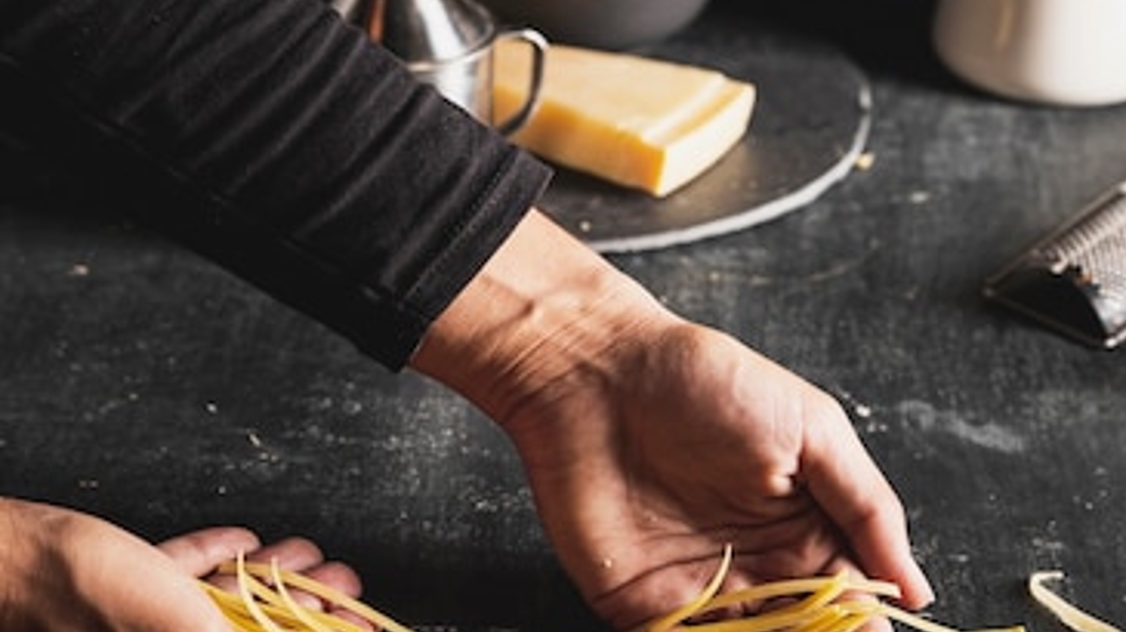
What's the z-distance of the wedge of cheese from the camera? about 5.8ft
